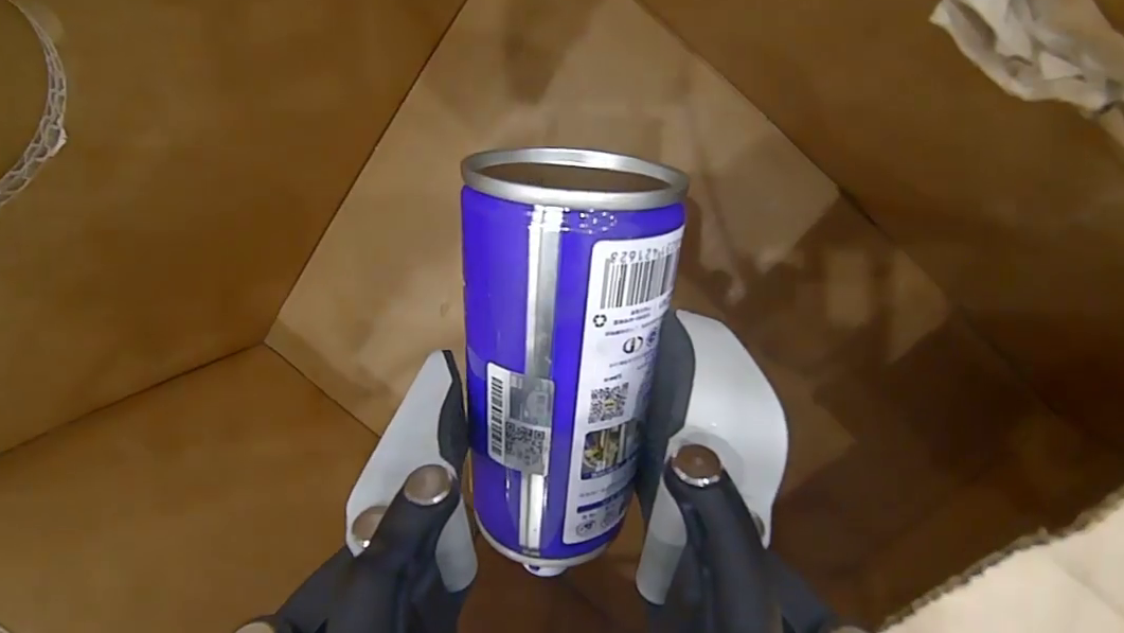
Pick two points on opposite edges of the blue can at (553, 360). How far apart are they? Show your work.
True size ≈ 3.8 cm
Edge pixels: (467, 358), (653, 364)
Apparent size = √((653 − 467)² + (364 − 358)²) = 186 px
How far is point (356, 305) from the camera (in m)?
0.246
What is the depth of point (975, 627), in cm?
25.0
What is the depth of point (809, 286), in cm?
21.4
